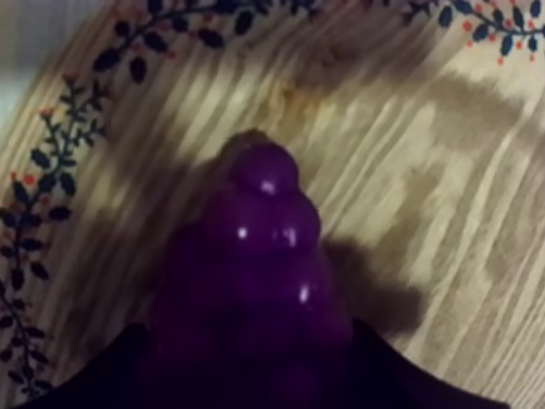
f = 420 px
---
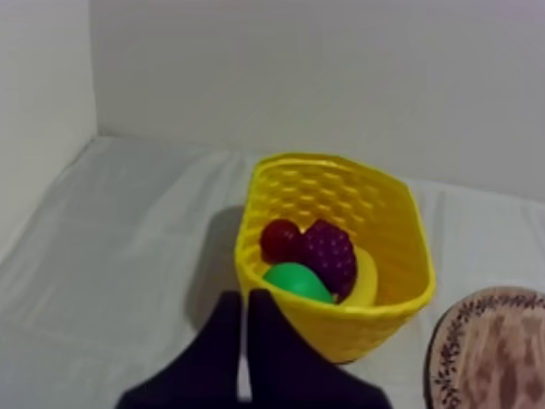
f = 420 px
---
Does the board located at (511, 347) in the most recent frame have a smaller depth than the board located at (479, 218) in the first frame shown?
No
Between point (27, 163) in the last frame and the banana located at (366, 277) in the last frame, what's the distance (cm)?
46.9
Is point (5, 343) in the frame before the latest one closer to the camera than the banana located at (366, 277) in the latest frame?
Yes
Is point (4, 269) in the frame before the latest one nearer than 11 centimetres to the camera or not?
No
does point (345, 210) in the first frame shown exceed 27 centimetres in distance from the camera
No
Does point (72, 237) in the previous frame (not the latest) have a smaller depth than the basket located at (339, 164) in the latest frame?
Yes
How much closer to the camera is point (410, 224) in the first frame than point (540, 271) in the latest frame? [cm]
41.2
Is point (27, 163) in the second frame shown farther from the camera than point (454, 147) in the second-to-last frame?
Yes
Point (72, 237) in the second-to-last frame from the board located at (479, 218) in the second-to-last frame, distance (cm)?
14.7
